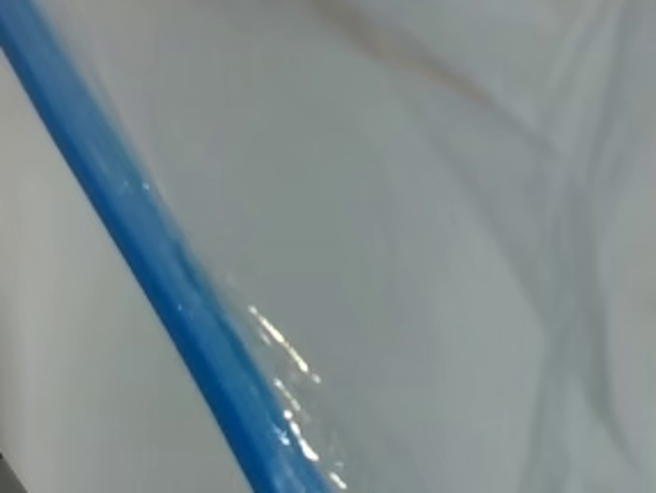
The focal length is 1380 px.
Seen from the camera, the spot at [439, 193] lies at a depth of 13.5in.
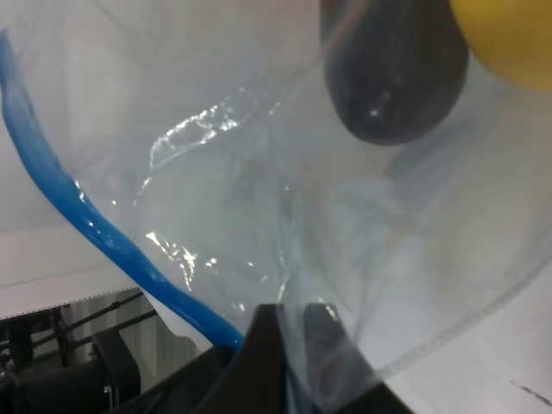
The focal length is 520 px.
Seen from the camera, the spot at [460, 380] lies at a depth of 10.0in.
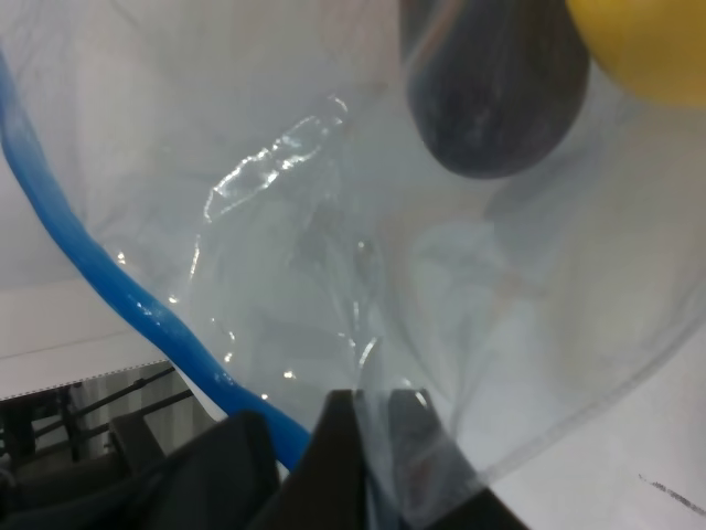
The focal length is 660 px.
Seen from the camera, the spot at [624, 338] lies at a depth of 8.4in.
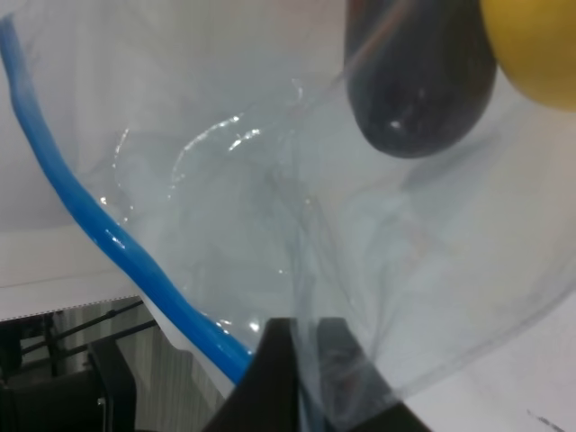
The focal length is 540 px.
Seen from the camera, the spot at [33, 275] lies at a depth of 53.0in.
